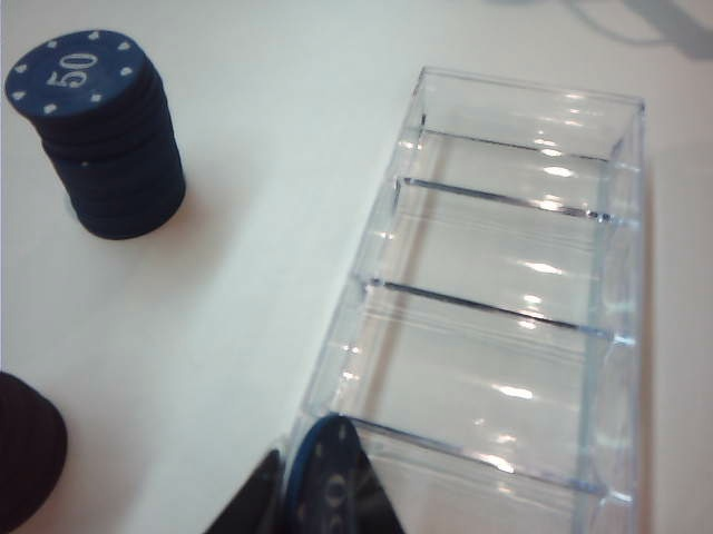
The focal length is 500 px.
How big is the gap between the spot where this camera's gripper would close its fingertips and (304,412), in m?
0.048

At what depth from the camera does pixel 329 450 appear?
10.1 cm

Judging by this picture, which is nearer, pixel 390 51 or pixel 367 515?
pixel 367 515

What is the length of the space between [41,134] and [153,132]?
2.9 centimetres

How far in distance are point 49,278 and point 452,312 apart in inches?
5.23

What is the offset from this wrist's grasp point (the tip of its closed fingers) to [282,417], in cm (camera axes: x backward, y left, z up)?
(-4.7, 1.4, -0.4)

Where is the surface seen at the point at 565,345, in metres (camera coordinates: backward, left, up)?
(-0.150, -0.059, -0.023)

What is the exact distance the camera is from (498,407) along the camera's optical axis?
14.1cm

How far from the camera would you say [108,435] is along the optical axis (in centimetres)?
14.1

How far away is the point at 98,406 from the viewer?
0.476 ft

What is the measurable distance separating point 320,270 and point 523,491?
8.7 cm

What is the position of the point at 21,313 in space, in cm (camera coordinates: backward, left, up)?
(-16.2, 11.0, -1.4)

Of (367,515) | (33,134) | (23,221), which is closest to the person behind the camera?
(367,515)

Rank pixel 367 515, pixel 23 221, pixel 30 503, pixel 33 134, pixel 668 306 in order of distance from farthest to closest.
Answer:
pixel 33 134
pixel 23 221
pixel 668 306
pixel 30 503
pixel 367 515

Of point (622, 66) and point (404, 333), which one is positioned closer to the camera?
point (404, 333)

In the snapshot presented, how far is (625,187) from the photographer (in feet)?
0.591

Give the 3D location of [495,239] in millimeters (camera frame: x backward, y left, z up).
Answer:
(-170, -43, 10)

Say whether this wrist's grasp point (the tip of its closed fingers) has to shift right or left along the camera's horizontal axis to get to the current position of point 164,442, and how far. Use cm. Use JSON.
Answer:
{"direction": "left", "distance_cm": 4.6}

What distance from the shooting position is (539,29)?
23.1cm

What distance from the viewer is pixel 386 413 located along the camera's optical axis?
0.141 m

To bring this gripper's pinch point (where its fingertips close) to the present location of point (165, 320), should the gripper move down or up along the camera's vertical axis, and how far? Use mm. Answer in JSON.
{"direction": "up", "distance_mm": 21}

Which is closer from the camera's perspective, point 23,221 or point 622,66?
point 23,221

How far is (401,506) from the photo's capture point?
129 mm

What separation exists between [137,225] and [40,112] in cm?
4.6

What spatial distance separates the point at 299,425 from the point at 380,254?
6.1cm

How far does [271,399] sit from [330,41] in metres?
0.167

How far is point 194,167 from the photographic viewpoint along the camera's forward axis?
19.3cm
